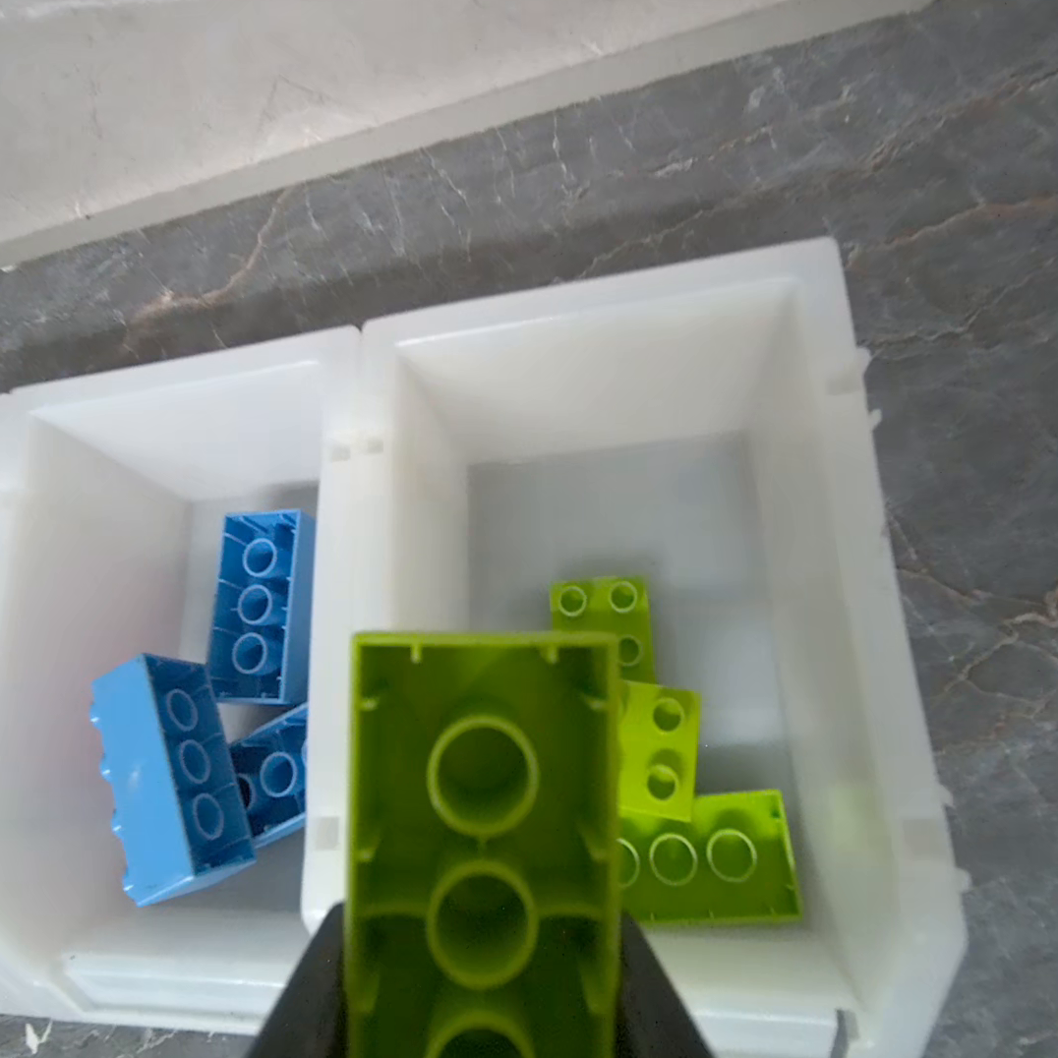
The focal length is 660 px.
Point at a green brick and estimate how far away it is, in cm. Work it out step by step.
Location: (485, 729)
Edge pixels: (348, 889), (618, 893)
Span in pixels = sqrt((618 - 348)^2 + (893 - 889)^2) = 270 px
True span: about 3.1 cm
Depth = focal length * true span / span in pixels = 660 * 3.1 / 270 = 7.6 cm
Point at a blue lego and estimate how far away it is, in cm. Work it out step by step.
Location: (183, 832)
Edge pixels: (134, 659), (195, 890)
Span in pixels = sqrt((195 - 134)^2 + (890 - 659)^2) = 239 px
True span: about 6.3 cm
Depth = focal length * true span / span in pixels = 660 * 6.3 / 239 = 17.4 cm
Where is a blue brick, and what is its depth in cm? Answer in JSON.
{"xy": [268, 758], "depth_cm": 21.0}
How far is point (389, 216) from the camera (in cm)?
29.1
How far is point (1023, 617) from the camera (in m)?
0.19
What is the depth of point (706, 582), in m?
0.21
